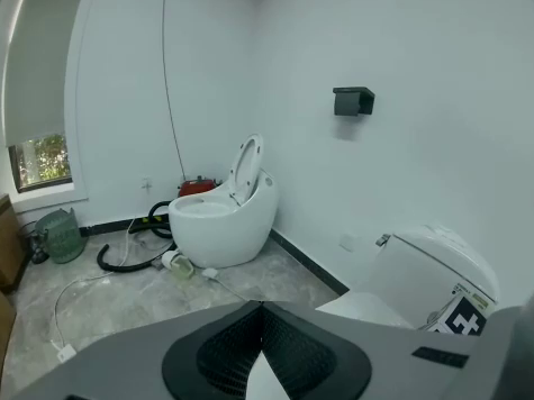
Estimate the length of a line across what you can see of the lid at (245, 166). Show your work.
Physical span ≈ 42.8 cm
Edge pixels: (237, 201), (253, 134)
Apparent span = √((253 - 237)² + (201 - 134)²) = 69 px
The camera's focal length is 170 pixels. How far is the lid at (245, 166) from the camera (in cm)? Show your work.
Depth = focal length · physical span / apparent span = 170 · 42.8 / 69 = 105.4 cm
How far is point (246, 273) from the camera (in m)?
1.089
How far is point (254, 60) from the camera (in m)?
1.267
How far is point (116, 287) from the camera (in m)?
0.796
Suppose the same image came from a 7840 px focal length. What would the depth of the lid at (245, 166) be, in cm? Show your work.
Depth = focal length · physical span / apparent span = 7840 · 42.8 / 69 = 4863.1 cm
